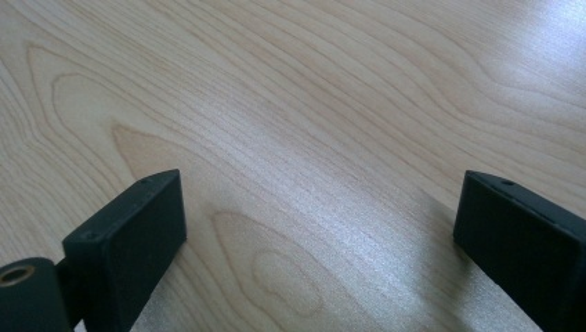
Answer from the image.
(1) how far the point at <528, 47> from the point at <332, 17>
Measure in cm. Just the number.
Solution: 9.3
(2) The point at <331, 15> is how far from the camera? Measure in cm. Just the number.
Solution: 14.9
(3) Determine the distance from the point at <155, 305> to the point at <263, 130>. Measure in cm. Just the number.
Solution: 6.9
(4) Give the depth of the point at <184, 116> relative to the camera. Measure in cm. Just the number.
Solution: 12.1
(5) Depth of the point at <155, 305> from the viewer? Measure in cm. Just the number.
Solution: 8.9
